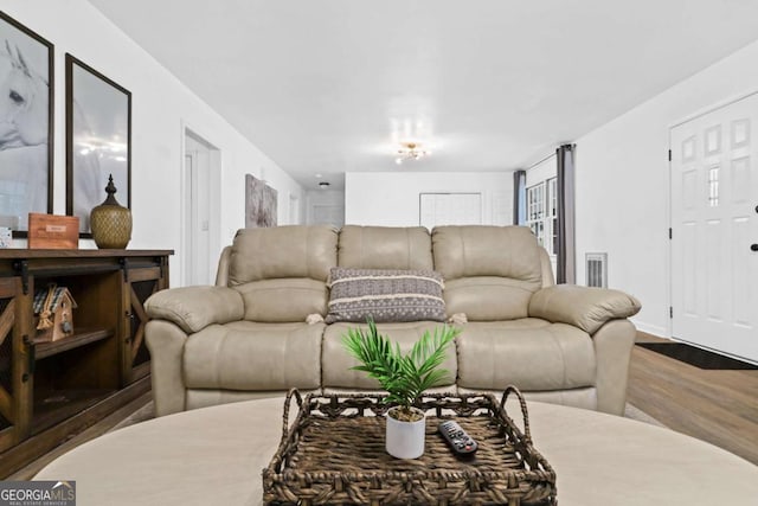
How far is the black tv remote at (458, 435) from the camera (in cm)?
81.8
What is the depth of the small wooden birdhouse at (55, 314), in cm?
206.1
